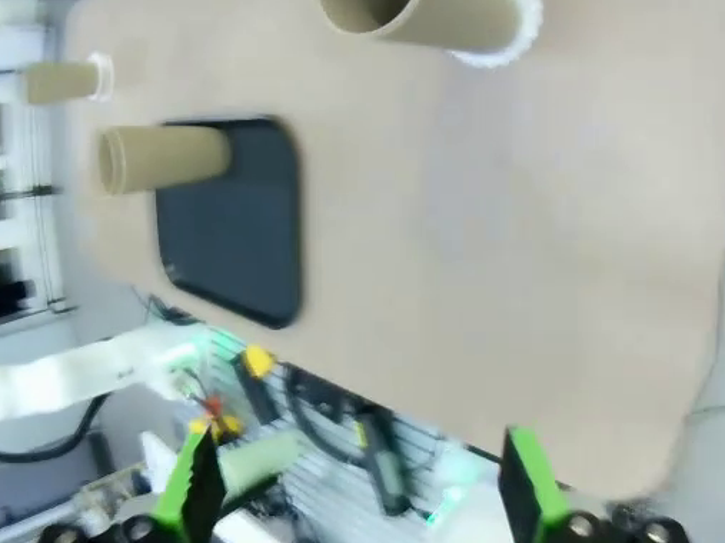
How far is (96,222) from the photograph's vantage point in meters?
1.02

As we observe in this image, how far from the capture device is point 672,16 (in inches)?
11.74

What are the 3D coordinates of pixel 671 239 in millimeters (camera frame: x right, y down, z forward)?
(229, -26, 339)

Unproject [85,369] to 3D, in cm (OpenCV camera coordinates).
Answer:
(-54.6, 18.7, 90.9)

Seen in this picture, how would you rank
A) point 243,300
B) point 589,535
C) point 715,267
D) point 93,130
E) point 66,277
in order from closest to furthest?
1. point 589,535
2. point 715,267
3. point 243,300
4. point 93,130
5. point 66,277

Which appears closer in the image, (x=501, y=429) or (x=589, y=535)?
(x=589, y=535)

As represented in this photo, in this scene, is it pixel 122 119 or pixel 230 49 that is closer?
pixel 230 49

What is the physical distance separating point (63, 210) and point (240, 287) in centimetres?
374.1

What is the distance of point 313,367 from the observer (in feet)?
2.08

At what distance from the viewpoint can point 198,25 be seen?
641 mm

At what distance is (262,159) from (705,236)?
18.83 inches

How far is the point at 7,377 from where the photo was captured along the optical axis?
32.39 inches

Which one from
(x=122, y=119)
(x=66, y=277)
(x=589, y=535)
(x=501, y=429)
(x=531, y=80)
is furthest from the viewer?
(x=66, y=277)

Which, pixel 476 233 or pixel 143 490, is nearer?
pixel 476 233

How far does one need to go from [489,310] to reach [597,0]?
0.28m

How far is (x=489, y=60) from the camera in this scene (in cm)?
40.2

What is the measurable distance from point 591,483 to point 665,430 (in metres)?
0.09

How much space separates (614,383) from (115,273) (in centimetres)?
95.3

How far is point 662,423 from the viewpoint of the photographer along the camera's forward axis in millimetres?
364

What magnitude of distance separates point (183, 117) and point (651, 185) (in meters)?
0.62

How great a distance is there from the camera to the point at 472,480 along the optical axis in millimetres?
669

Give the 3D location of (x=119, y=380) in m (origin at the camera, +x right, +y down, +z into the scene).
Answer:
(-0.505, 0.223, 0.981)

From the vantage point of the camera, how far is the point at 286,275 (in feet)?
2.05
